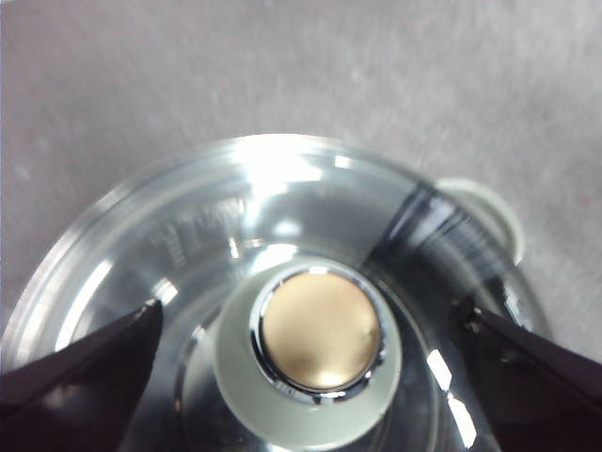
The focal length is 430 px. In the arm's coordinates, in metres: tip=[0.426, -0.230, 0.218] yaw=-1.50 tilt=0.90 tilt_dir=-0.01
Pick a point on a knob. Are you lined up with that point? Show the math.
Knob: at (315, 400)
Where the gripper would land if lowered vertically: (305, 321)
Gap right in the picture ≈ 0.003 m
Gap up in the picture ≈ -0.022 m
Picture right, in the arm's axes = (cos(yaw), sin(yaw)) = (cos(-1.50), sin(-1.50)) = (0.071, -0.997)
Picture up, in the arm's axes = (-sin(yaw), cos(yaw)) = (0.997, 0.071)
Move = gap right × picture right + gap up × picture up = 0.003 × (0.071, -0.997) + (-0.022) × (0.997, 0.071) = (-0.022, -0.005) m
Target = tip + move = (0.426, -0.230) + (-0.022, -0.005) = (0.404, -0.235) m
Distance to move = √((-0.022)² + (-0.005)²) = 0.023 m
Lined up (within 0.02 m)? 0.023 ≥ 0.02, so no
